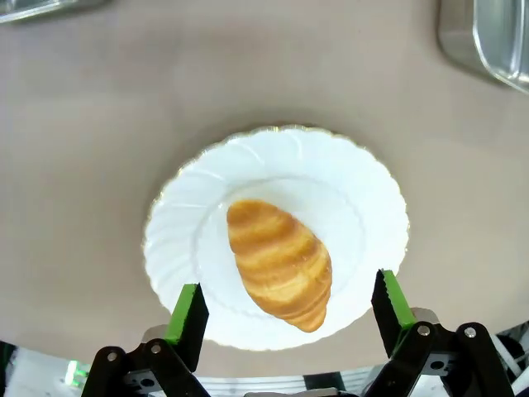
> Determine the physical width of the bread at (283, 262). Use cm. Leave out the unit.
6.6
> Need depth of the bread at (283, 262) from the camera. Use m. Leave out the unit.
0.206
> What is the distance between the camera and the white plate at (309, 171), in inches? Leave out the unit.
8.4
